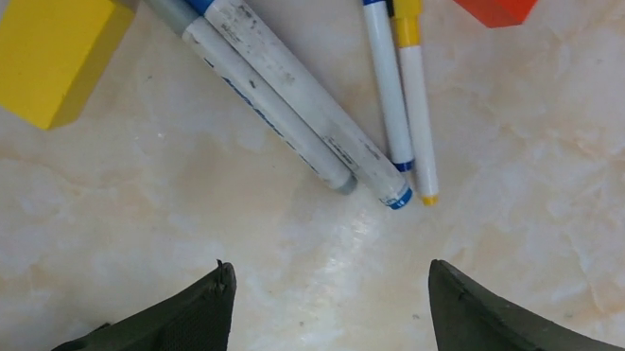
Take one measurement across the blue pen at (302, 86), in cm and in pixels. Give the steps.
Actual size: about 1.5 cm
Edge pixels: (286, 102), (312, 77)
Size in pixels = sqrt((312 - 286)^2 + (102 - 77)^2) = 36 px
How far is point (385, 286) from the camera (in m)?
0.22
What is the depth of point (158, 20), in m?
0.16
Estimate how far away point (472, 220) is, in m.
0.21
